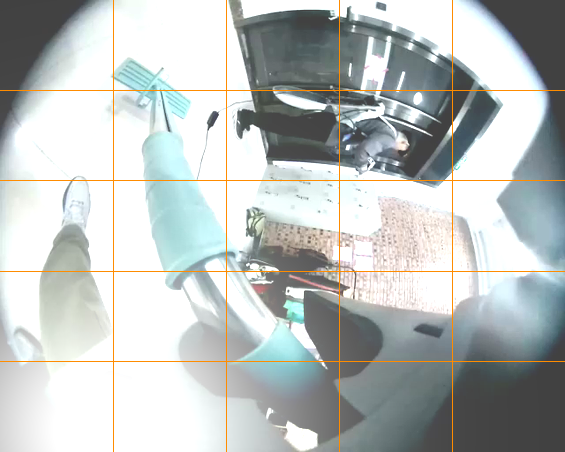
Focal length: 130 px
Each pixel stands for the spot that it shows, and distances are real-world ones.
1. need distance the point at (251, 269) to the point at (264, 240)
About 0.63 meters, straight-line.
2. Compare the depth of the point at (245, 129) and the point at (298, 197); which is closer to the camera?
The closer one is the point at (245, 129).
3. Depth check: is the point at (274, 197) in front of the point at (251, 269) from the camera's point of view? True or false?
false
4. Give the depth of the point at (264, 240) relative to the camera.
It's roughly 2.01 meters from the lens.
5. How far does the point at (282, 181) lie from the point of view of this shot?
The depth is 1.93 meters.
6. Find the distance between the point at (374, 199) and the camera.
1.73 meters.
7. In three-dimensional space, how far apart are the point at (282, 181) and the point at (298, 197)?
Close to 0.38 meters.
